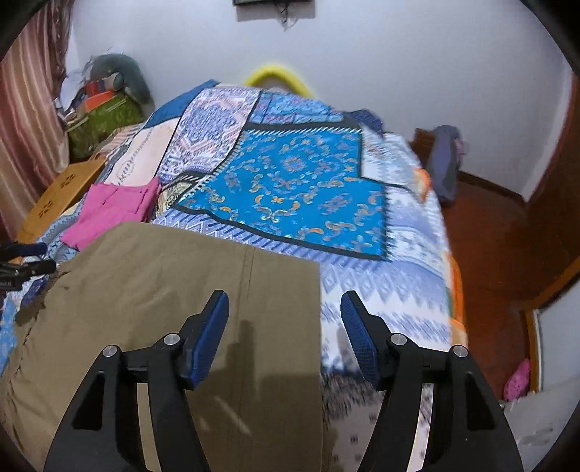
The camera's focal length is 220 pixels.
<question>Give an estimate of the distance between the spot @ (112,214) and the spot at pixel (414,151). Report lengths in inches.</question>
<answer>34.1</answer>
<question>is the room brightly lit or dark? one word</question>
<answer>bright</answer>
<question>What's the camera depth reading for the spot @ (112,214)? Report lengths in inches.</question>
<answer>13.6</answer>
<question>Less than 4 inches between the lens and the spot at pixel (419,230)? (Y/N)</question>
<answer>N</answer>
<question>Tell me the distance from the viewpoint to the spot at pixel (158,96). Report lengths in inches.</question>
<answer>46.1</answer>
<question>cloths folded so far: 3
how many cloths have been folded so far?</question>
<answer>3 cloths</answer>
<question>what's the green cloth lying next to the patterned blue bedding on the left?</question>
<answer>that cloth is pink, not green</answer>
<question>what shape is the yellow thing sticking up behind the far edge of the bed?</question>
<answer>a curved arch</answer>
